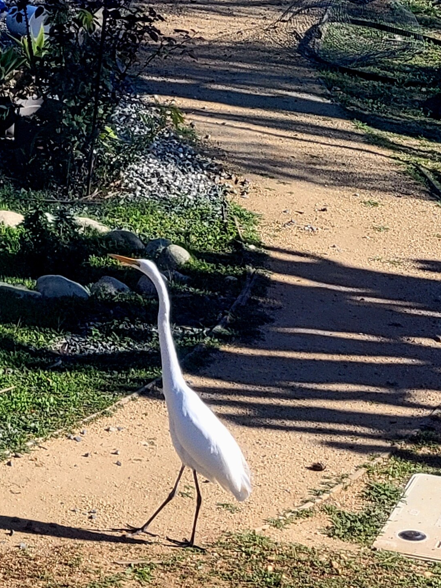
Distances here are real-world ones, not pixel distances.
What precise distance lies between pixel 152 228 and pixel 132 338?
2016mm

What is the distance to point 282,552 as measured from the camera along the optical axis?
476 centimetres

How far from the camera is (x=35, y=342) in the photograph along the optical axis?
6842 millimetres

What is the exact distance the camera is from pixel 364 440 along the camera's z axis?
20.4 feet

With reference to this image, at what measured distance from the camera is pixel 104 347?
272 inches

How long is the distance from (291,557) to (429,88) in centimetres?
1072

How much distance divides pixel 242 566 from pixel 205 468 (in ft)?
1.57

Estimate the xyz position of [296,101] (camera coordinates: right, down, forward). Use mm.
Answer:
(974, -2460, 13070)

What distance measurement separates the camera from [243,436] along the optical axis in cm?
609

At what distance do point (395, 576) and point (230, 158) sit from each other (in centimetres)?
693

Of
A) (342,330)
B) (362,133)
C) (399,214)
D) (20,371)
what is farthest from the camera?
(362,133)

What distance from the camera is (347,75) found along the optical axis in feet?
47.4

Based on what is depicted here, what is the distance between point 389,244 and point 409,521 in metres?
4.41

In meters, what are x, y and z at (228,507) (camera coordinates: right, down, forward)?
(0.04, 1.11, 5.33)

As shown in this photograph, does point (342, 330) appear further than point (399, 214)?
No

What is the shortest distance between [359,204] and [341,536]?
5.61 m

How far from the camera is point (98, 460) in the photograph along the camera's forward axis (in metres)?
5.62

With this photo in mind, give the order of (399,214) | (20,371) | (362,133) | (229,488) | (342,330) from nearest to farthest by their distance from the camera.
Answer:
1. (229,488)
2. (20,371)
3. (342,330)
4. (399,214)
5. (362,133)

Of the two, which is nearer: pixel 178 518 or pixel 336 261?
pixel 178 518

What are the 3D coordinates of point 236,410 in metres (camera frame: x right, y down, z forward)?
(0.10, 0.73, 6.40)

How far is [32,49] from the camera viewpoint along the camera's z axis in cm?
961

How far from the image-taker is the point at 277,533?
16.5ft
